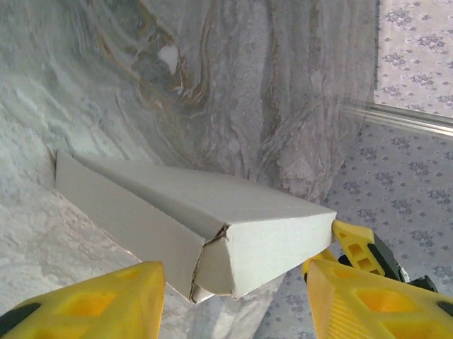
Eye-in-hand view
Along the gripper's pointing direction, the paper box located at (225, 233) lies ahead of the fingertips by 16 mm.
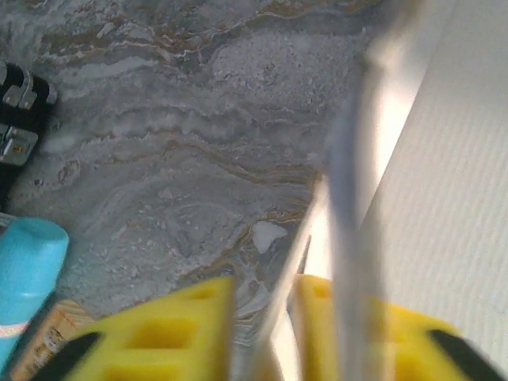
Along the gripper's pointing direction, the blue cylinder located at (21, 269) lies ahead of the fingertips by 103 mm.
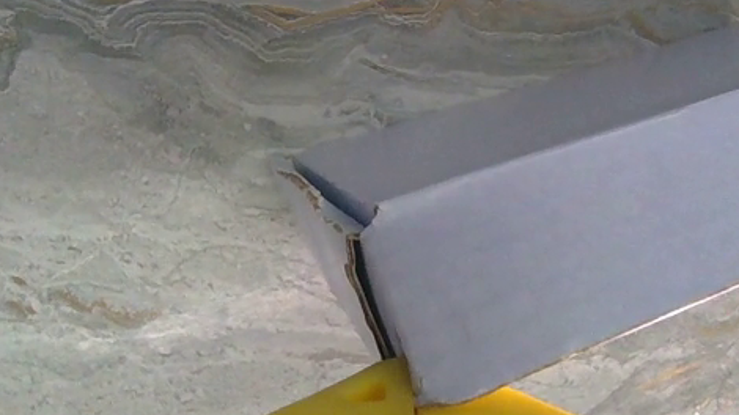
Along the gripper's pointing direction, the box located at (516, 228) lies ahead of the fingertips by 11 mm.
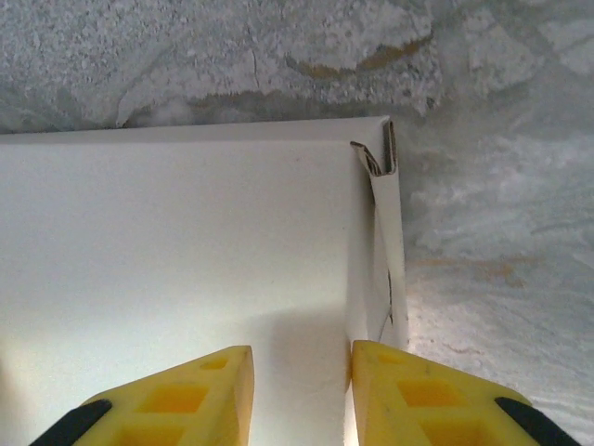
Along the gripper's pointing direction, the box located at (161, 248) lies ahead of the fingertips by 27 mm.
